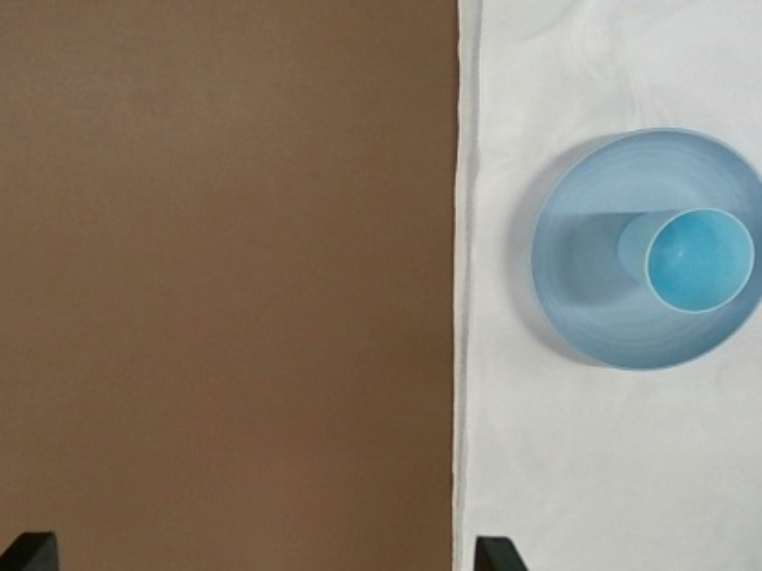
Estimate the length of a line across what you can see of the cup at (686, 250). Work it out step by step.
Real size ≈ 7.5 cm
Edges: (686, 210), (686, 311)
Apparent size = 311 − 210 = 101 px
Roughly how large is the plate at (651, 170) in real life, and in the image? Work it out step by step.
Real size ≈ 20.1 cm
Edges: (564, 338), (742, 160)
Apparent size = √((742 − 564)² + (338 − 160)²) = 252 px
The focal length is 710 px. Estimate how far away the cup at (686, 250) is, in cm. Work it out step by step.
Depth = focal length × real size ÷ apparent size = 710 × 7.5 ÷ 101 = 52.7 cm
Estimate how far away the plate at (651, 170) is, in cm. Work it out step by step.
Depth = focal length × real size ÷ apparent size = 710 × 20.1 ÷ 252 = 56.6 cm
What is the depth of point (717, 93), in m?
0.562
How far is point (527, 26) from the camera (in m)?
0.559
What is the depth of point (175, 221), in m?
0.612
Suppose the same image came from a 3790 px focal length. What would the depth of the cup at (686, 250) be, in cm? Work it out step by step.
Depth = focal length × real size ÷ apparent size = 3790 × 7.5 ÷ 101 = 281.4 cm
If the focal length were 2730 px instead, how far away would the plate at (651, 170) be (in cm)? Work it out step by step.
Depth = focal length × real size ÷ apparent size = 2730 × 20.1 ÷ 252 = 217.8 cm
